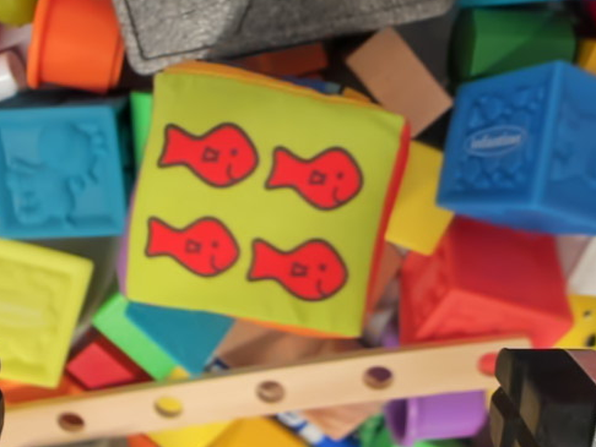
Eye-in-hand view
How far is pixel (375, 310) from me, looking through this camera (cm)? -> 34.3 cm
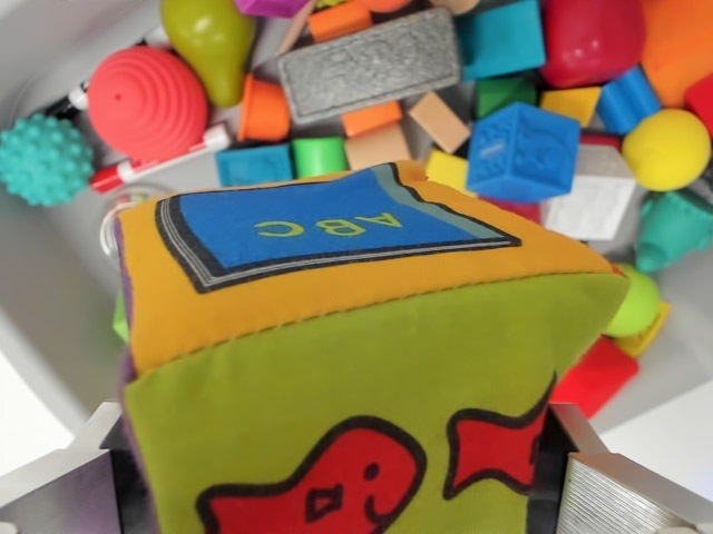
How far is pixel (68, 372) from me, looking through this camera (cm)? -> 43.1 cm
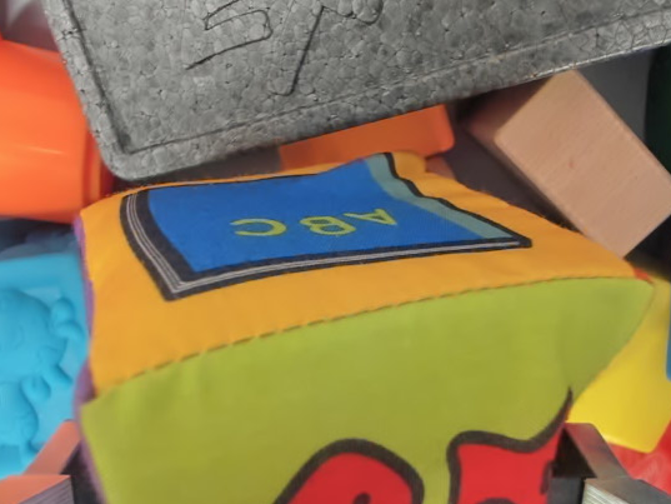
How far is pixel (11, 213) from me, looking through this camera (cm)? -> 15.8 cm
